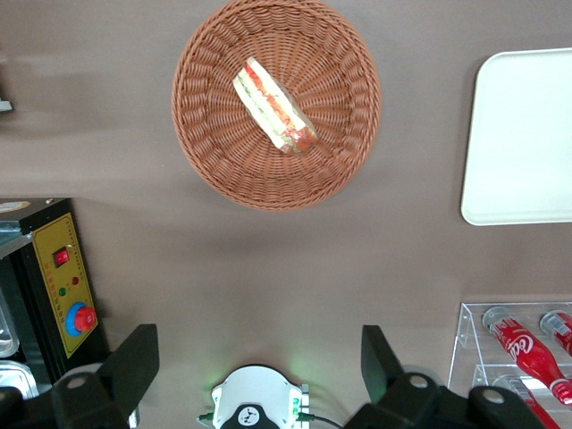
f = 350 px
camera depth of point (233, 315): 26.3 inches
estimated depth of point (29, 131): 21.9 inches
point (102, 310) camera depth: 26.4 inches
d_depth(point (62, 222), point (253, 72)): 3.5 inches
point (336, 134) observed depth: 21.0 inches
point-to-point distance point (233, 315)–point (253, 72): 17.1 inches
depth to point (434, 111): 20.8 inches
